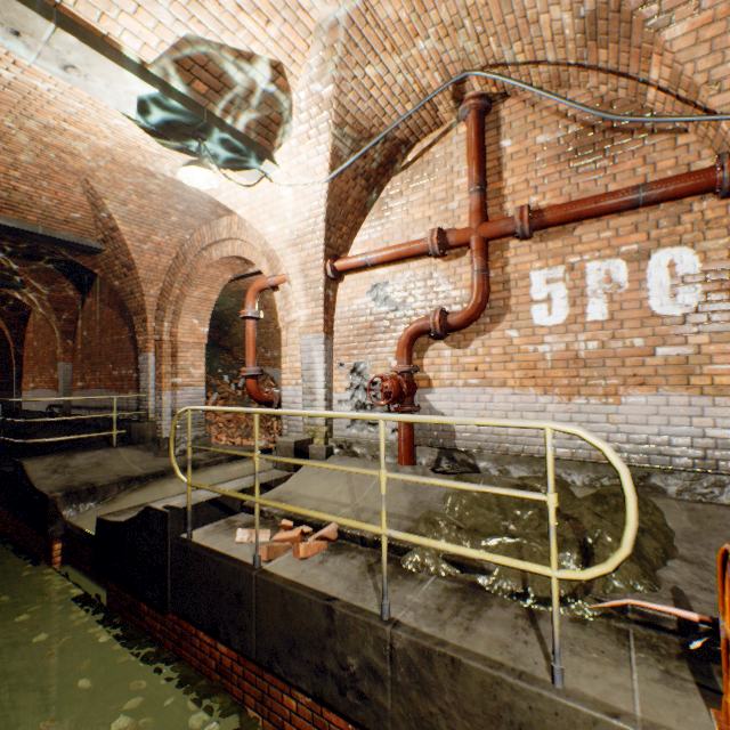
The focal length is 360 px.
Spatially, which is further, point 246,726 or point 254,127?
point 254,127

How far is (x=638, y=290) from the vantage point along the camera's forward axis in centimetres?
349

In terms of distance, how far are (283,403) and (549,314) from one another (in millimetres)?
4204

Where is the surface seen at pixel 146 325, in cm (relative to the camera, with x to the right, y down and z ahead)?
(-486, -88, 812)

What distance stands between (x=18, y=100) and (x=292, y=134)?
3.01m

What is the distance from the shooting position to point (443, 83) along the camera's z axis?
399 cm

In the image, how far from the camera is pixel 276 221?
209 inches

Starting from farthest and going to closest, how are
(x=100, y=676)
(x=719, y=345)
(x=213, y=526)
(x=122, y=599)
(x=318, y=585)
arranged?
(x=100, y=676) → (x=122, y=599) → (x=213, y=526) → (x=719, y=345) → (x=318, y=585)

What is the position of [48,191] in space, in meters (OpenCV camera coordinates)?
(-5.08, -2.79, 5.86)

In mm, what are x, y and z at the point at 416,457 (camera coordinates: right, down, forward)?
(655, 1174, 4609)

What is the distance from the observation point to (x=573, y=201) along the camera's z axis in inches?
144

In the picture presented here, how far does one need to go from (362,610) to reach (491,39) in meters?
5.01

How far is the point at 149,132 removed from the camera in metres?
4.36

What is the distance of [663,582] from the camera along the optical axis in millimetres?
2496

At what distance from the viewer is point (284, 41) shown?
3.36 meters

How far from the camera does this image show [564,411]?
3811 mm

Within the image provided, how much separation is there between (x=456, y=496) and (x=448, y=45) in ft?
14.5

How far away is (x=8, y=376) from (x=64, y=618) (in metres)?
12.0

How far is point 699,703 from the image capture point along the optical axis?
5.64 feet

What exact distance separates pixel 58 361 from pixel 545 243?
1340 cm

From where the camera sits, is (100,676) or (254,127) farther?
(100,676)

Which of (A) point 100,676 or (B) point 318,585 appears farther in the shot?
(A) point 100,676

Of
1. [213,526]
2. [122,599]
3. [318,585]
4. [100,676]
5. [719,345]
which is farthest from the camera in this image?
[100,676]
